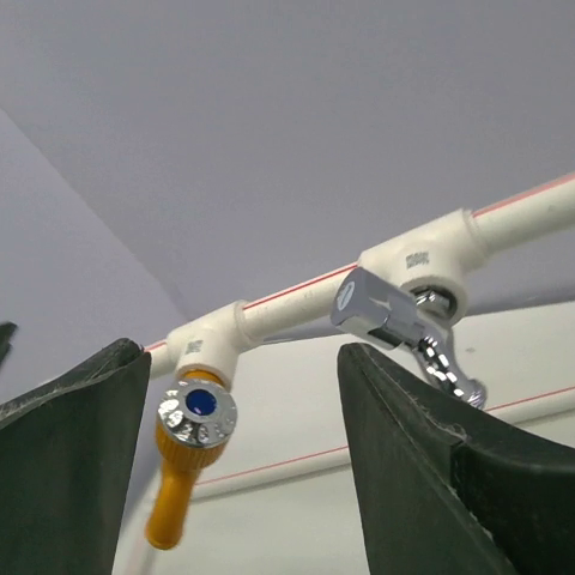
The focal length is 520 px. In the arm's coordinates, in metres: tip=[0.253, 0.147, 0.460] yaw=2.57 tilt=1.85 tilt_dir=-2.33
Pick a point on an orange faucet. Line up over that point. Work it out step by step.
Orange faucet: pixel (187, 449)
Spot straight below the gripper: below the picture
Error right in the picture ≈ -0.074 m
Error up in the picture ≈ 0.049 m
Picture right, in the arm's axes = (cos(yaw), sin(yaw)) = (cos(2.57), sin(2.57)) = (-0.841, 0.541)
Picture up, in the arm's axes = (-sin(yaw), cos(yaw)) = (-0.541, -0.841)
Move = error right · picture right + error up · picture up = -0.074 · (-0.841, 0.541) + 0.049 · (-0.541, -0.841) = (0.036, -0.081) m
Target = tip + move = (0.253, 0.147) + (0.036, -0.081) = (0.289, 0.066) m
Length of the move = √(0.036² + (-0.081)²) = 0.089 m
Lined up before the move (within 0.02 m)? 0.089 ≥ 0.02, so no
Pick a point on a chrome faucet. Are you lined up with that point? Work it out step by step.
Chrome faucet: pixel (399, 316)
Spot straight below the gripper: below the picture
Error right in the picture ≈ 0.037 m
Error up in the picture ≈ 0.069 m
Picture right, in the arm's axes = (cos(yaw), sin(yaw)) = (cos(2.57), sin(2.57)) = (-0.841, 0.541)
Picture up, in the arm's axes = (-sin(yaw), cos(yaw)) = (-0.541, -0.841)
Move = error right · picture right + error up · picture up = 0.037 · (-0.841, 0.541) + 0.069 · (-0.541, -0.841) = (-0.068, -0.038) m
Target = tip + move = (0.253, 0.147) + (-0.068, -0.038) = (0.185, 0.109) m
Length of the move = √((-0.068)² + (-0.038)²) = 0.078 m
Lined up (within 0.02 m)? 0.078 ≥ 0.02, so no
